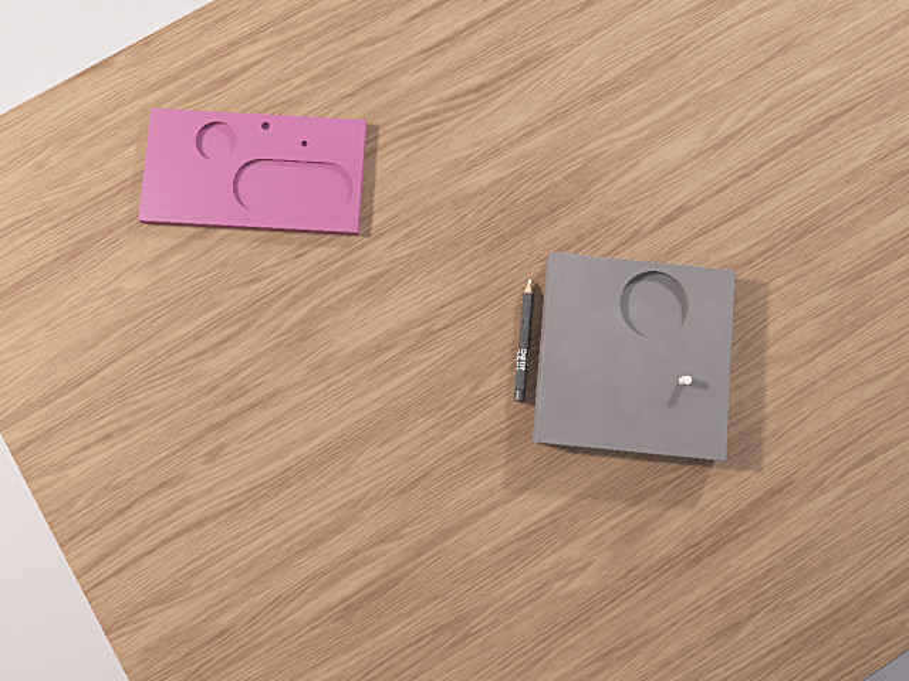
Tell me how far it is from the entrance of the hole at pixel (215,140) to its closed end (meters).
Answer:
0.004 metres
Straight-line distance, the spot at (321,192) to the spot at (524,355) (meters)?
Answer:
0.202 metres
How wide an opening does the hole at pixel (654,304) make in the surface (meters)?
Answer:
0.051 metres
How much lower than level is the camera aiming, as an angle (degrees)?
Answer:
82 degrees
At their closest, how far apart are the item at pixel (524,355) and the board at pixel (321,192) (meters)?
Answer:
0.135 metres
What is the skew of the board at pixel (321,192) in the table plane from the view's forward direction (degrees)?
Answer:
89 degrees
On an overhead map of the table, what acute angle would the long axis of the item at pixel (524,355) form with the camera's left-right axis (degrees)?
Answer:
84 degrees
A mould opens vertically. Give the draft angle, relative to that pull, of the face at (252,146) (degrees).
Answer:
90 degrees
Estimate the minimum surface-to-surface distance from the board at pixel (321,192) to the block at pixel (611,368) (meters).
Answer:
0.148 metres
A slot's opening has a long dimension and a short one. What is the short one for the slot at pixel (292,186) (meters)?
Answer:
0.043 metres
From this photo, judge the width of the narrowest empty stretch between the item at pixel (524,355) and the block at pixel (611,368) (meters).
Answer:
0.008 metres
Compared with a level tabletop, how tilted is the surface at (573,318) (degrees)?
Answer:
0 degrees
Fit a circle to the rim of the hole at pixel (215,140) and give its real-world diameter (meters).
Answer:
0.032 metres
